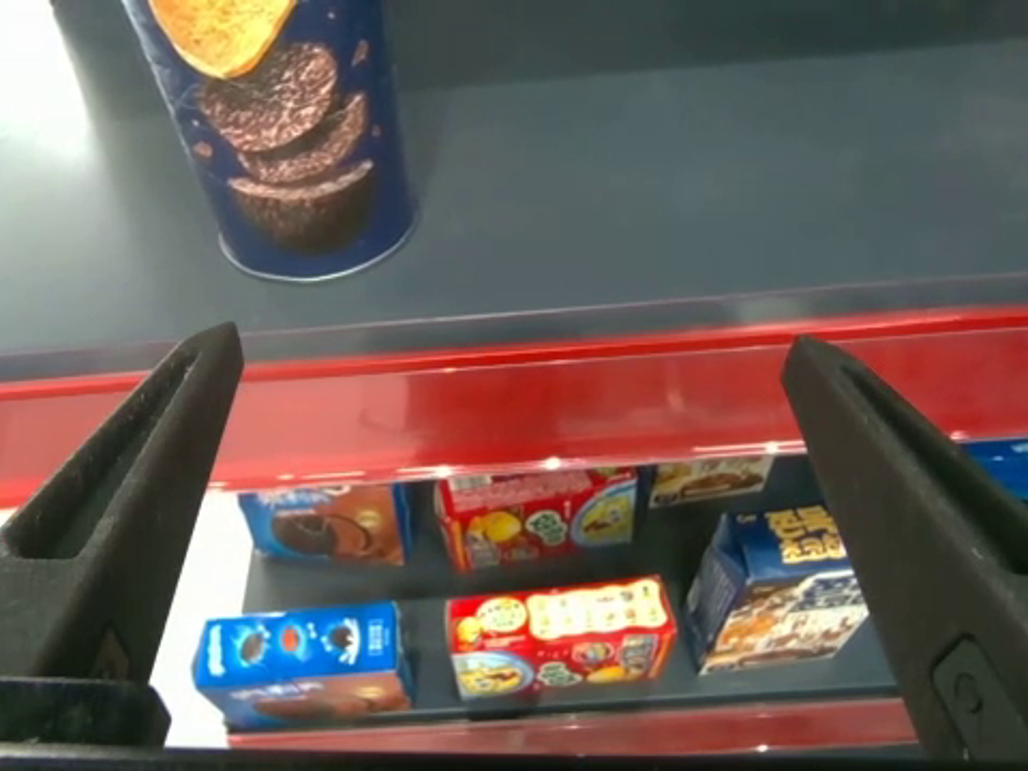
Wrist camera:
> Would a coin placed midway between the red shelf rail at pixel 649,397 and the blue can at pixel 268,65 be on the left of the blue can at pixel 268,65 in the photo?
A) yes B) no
B)
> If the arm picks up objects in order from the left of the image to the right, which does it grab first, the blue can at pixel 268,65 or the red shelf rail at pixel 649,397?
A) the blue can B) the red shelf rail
A)
